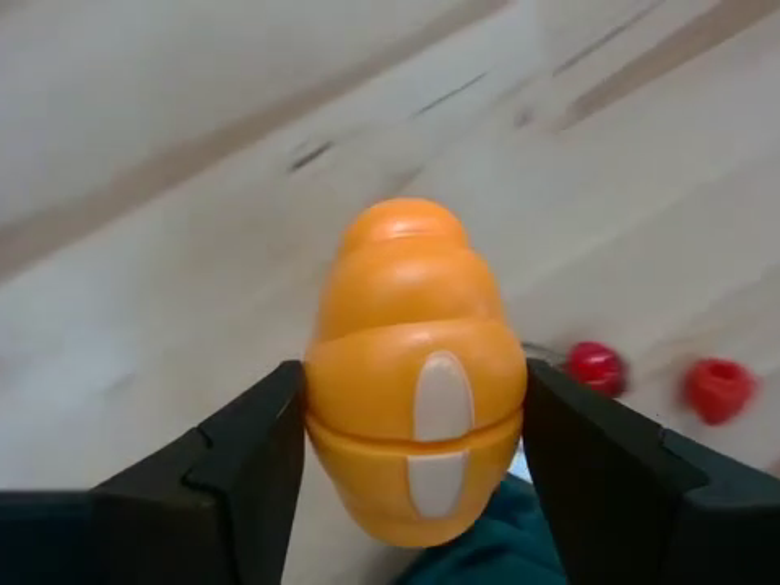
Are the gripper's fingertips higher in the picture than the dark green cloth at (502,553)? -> Yes.
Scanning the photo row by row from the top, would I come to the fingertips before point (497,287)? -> No.
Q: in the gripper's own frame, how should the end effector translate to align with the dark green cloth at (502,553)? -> 1.5 inches to the right and 4.0 inches down to line up with the dark green cloth.
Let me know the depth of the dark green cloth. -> About 7.7 inches.
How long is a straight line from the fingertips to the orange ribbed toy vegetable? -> I'd put it at 1.0 inches.
